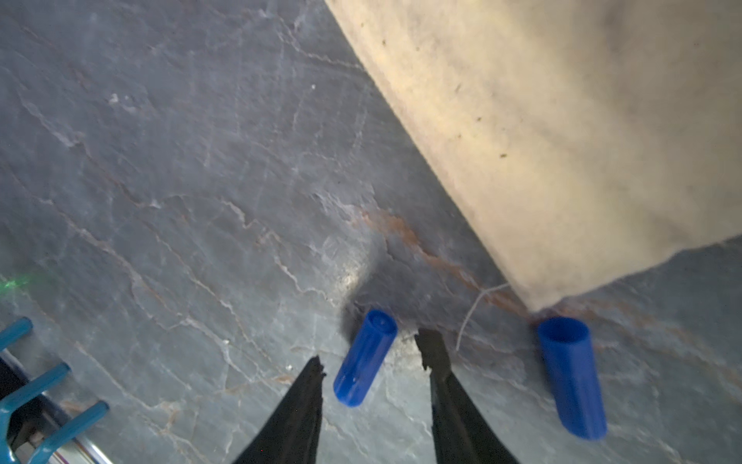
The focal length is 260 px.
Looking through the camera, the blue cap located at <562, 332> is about 83 mm away.
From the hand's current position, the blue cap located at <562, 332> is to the right.
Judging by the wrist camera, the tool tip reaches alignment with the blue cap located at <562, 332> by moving up.
